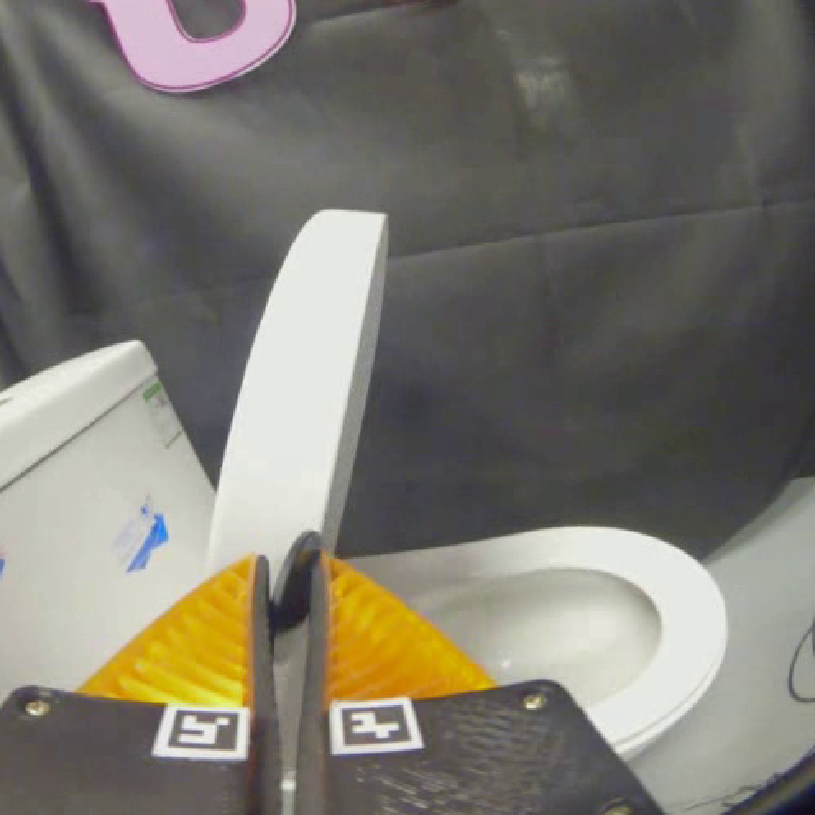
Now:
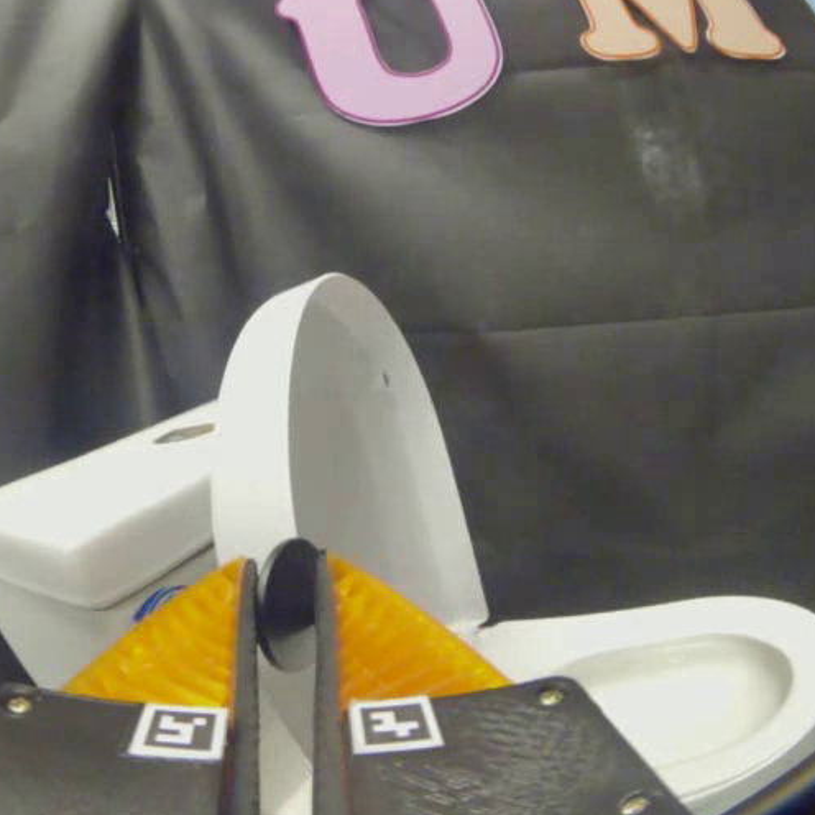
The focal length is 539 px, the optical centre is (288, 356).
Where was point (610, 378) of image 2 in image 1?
[431, 308]
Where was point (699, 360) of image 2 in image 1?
[524, 283]
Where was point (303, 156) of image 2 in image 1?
[116, 131]
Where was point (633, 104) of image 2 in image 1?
[431, 38]
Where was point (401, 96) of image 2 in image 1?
[202, 61]
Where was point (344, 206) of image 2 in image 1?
[156, 173]
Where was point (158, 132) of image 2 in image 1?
out of view
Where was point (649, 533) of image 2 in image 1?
[506, 454]
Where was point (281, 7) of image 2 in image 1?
out of view
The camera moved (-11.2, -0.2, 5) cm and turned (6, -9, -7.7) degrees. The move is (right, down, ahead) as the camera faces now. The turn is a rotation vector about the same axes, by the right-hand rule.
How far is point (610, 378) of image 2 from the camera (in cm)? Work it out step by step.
Same point in image 1: (431, 308)
Lens distortion: too large to triangulate
Depth ≈ 59.3 cm
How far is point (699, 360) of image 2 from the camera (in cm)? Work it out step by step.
Same point in image 1: (524, 283)
Lens distortion: too large to triangulate
Depth ≈ 53.6 cm
